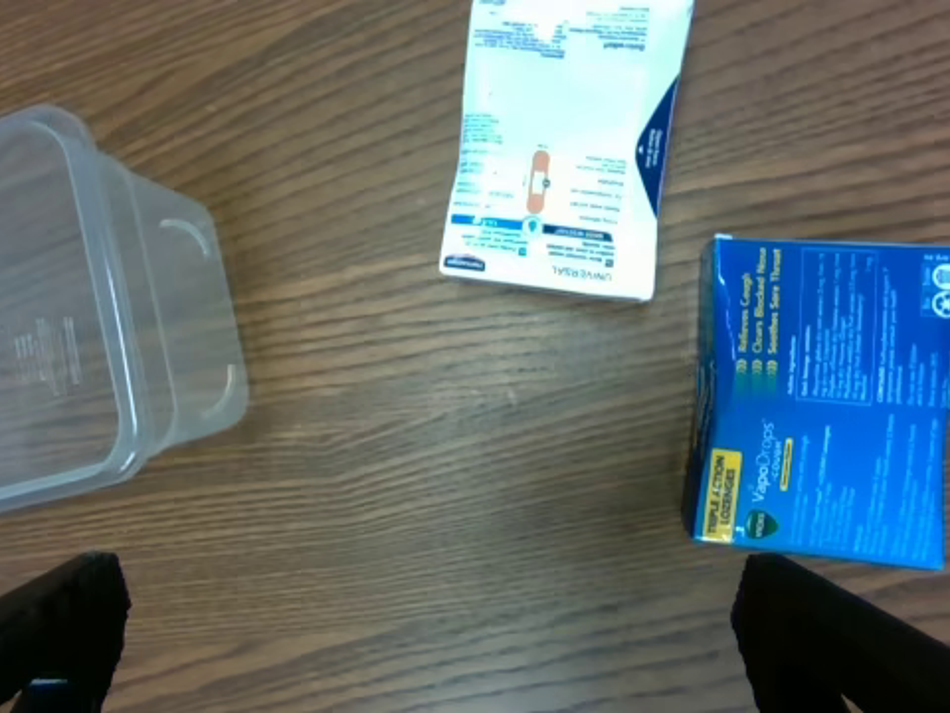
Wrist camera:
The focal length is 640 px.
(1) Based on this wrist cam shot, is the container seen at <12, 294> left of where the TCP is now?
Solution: Yes
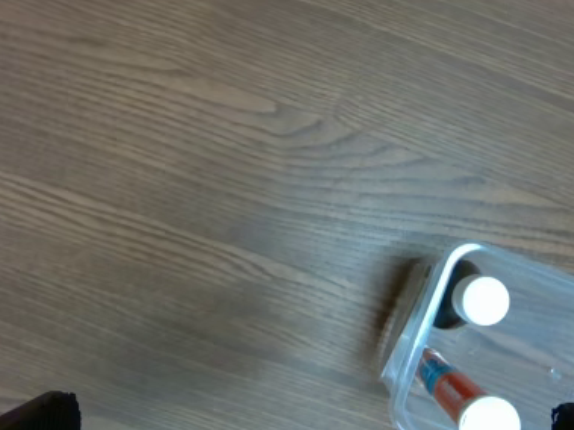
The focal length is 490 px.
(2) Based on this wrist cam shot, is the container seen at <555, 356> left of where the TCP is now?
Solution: No
